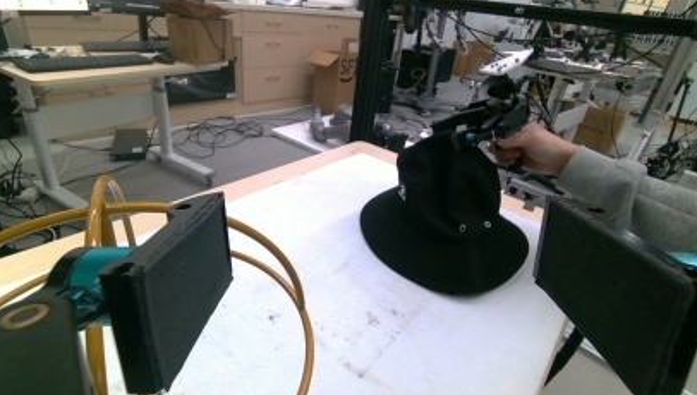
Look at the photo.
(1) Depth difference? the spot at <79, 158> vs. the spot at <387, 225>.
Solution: 1.52 m
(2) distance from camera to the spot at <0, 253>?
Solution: 1.37 m
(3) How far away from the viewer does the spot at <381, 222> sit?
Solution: 0.61 m
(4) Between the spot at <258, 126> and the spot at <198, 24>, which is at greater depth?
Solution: the spot at <258, 126>
